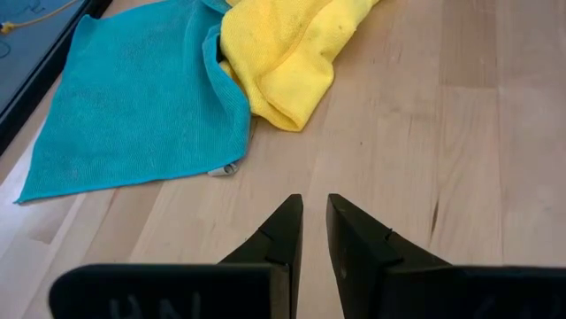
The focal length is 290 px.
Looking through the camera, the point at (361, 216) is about 84 millimeters away.
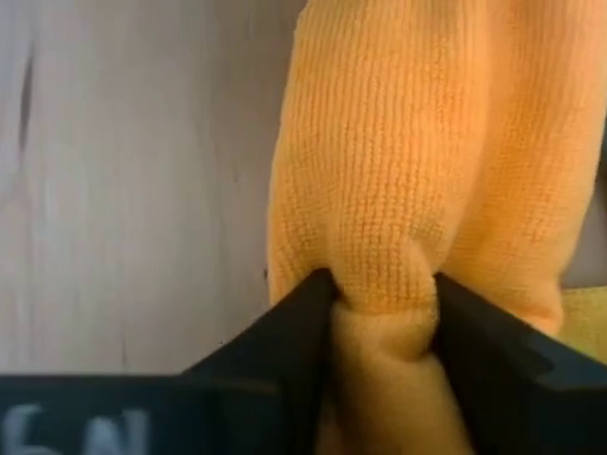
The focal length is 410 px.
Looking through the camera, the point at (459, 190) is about 96 millimeters away.
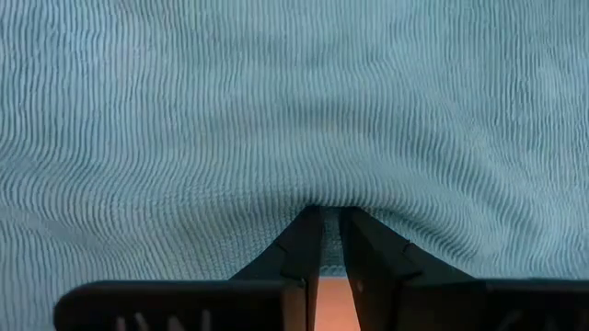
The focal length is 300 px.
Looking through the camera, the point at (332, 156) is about 98 millimeters away.
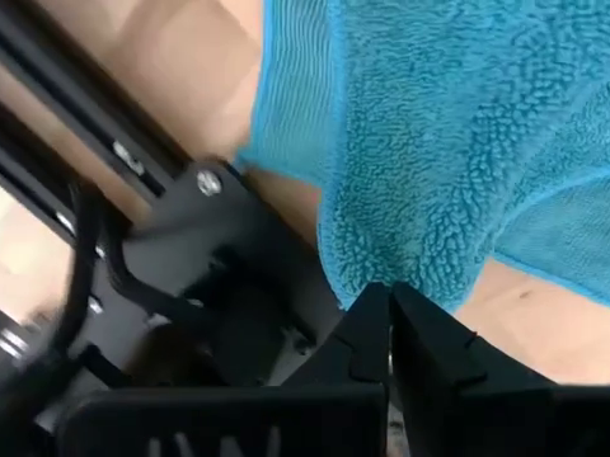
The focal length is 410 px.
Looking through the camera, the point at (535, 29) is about 120 millimeters away.
